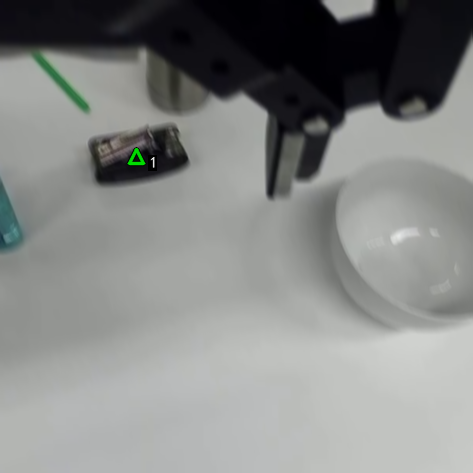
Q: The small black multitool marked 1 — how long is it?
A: 0.086 meters
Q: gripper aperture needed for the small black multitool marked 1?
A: 0.046 meters
